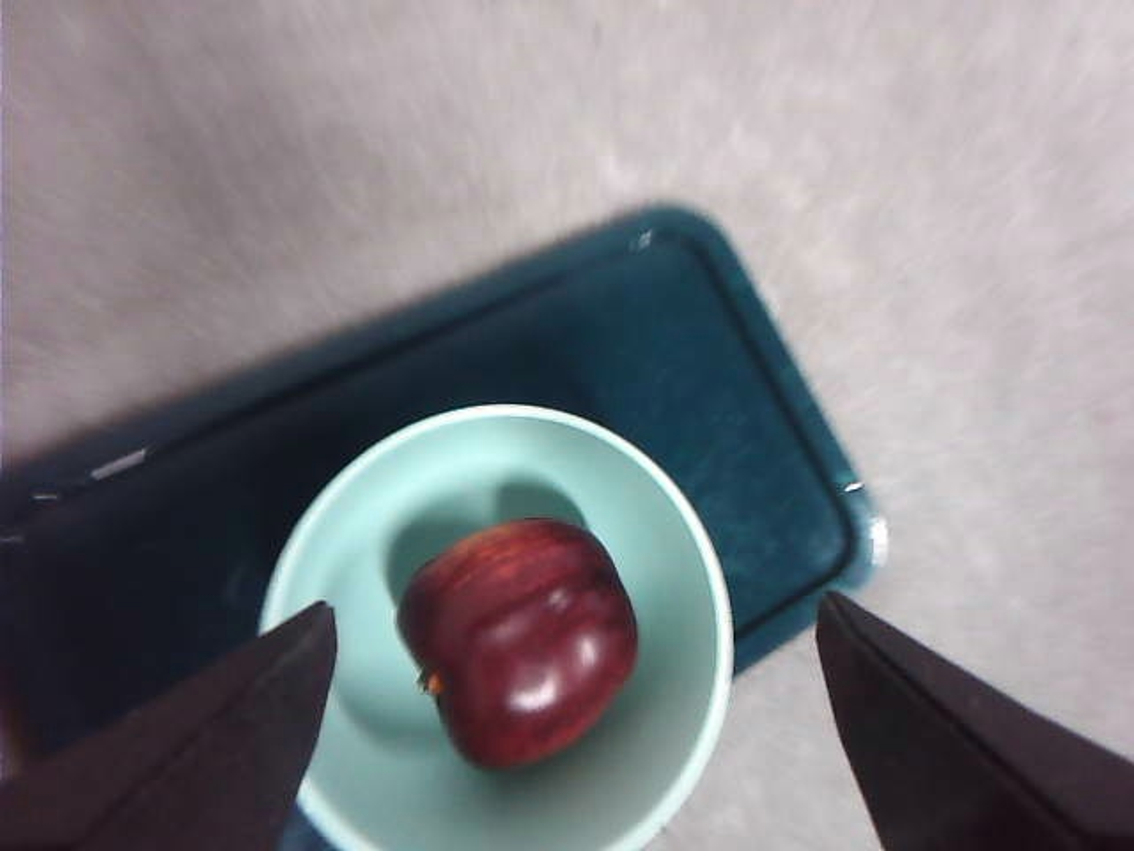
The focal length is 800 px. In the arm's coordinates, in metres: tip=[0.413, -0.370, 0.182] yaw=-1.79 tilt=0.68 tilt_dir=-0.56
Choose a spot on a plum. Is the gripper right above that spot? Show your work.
Plum: pixel (518, 640)
Spot straight below the gripper: (493, 635)
Gap right in the image: about 0.005 m
Gap up in the image: about -0.001 m
Image right, in the arm's axes = (cos(yaw), sin(yaw)) = (cos(-1.79), sin(-1.79)) = (-0.217, -0.976)
Image up, in the arm's axes = (-sin(yaw), cos(yaw)) = (0.976, -0.217)
Move = gap right * image right + gap up * image up = 0.005 * (-0.217, -0.976) + (-0.001) * (0.976, -0.217) = (-0.002, -0.005) m
Target = tip + move = (0.413, -0.370) + (-0.002, -0.005) = (0.411, -0.375) m
Distance to move = sqrt((-0.002)^2 + (-0.005)^2) = 0.005 m
Lined up (within 0.02 m)? 0.005 < 0.02, so yes
